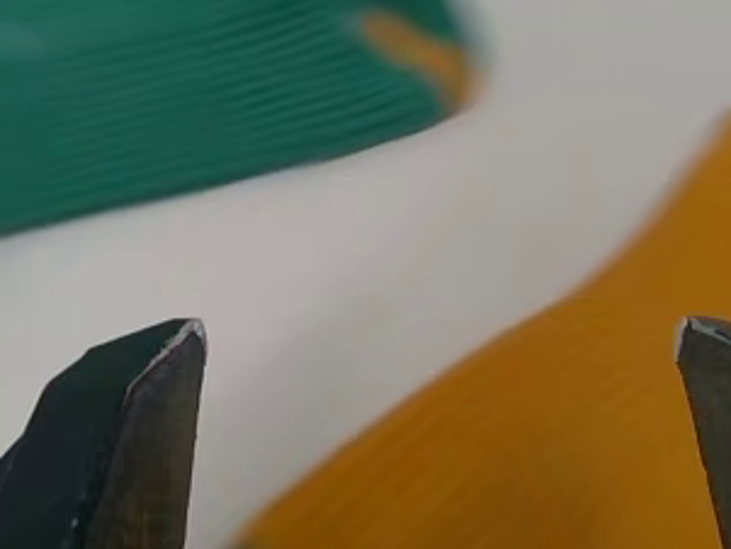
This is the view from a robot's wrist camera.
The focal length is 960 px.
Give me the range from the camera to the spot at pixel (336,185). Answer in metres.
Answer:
0.195
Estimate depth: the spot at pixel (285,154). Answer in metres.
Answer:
0.195
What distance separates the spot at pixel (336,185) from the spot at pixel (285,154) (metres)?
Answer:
0.012
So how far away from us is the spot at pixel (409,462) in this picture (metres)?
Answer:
0.154
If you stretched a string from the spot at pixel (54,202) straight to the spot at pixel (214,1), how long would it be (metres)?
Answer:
0.057
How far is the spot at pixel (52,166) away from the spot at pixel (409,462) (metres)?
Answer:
0.086
